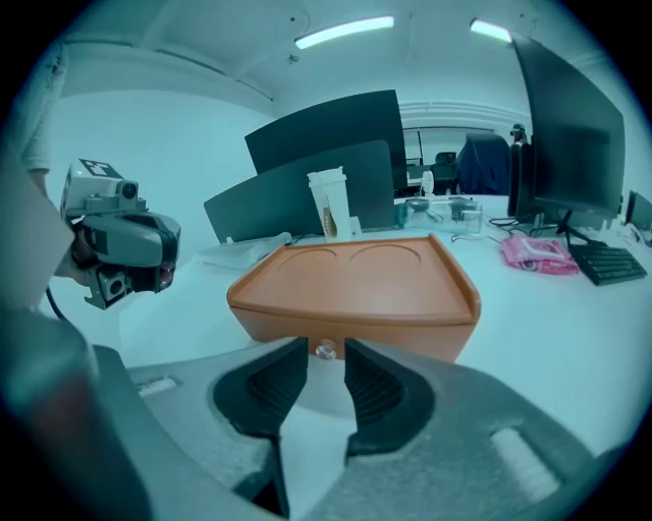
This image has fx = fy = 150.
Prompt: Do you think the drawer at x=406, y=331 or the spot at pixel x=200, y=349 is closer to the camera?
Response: the drawer at x=406, y=331

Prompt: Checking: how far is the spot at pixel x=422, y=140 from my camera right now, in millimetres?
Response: about 2522 mm

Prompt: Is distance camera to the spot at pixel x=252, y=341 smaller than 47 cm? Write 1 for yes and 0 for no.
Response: 1

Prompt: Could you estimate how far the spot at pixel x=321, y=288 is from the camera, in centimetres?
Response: about 15.8 cm

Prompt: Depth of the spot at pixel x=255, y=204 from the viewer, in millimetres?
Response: about 543 mm

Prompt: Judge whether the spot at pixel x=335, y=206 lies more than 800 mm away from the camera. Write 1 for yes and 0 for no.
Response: 0

